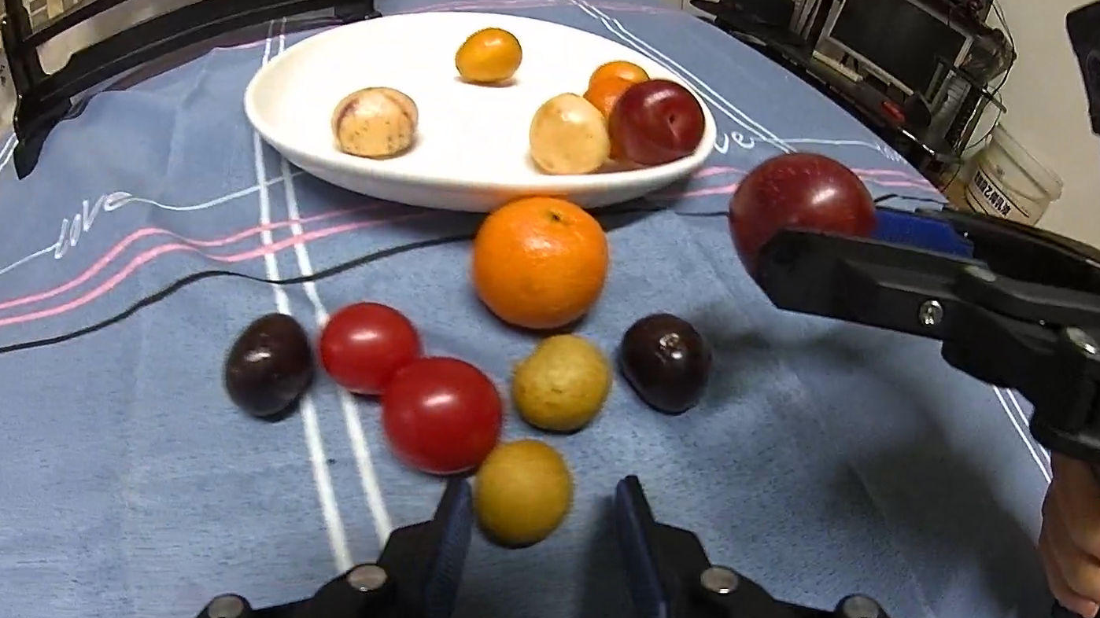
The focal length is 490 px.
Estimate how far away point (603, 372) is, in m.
0.14
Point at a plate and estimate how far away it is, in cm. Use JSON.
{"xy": [281, 101], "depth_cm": 20.0}
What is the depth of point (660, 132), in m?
0.18
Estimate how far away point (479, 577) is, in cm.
11.4
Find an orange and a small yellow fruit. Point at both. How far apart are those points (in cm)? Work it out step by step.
Orange: pixel (539, 262), depth ≈ 14.1 cm
Small yellow fruit: pixel (522, 499), depth ≈ 11.0 cm
Gap across the image ≈ 6.2 cm
Depth gap = 14.1 - 11.0 = 3.1 cm
Total distance = √(gap across the image² + depth gap²) = √(6.2² + 3.1²) = 6.9 cm
